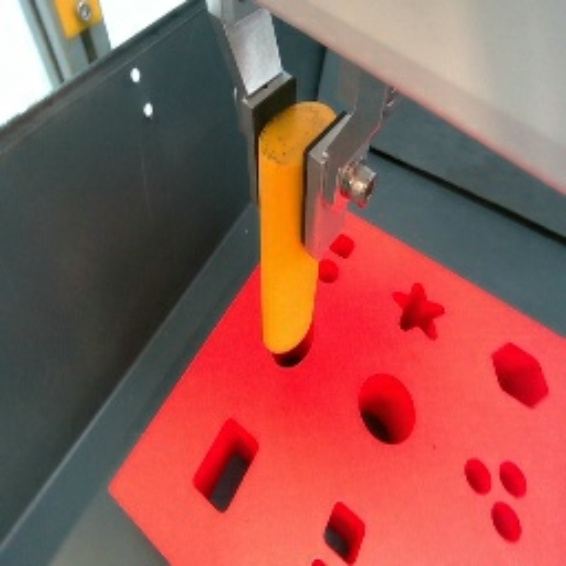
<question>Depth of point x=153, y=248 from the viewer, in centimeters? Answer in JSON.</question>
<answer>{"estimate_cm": 27.6}</answer>
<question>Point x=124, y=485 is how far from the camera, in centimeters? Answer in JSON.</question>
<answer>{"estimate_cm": 18.9}</answer>
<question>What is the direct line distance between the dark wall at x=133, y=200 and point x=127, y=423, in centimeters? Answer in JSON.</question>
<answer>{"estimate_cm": 12.4}</answer>
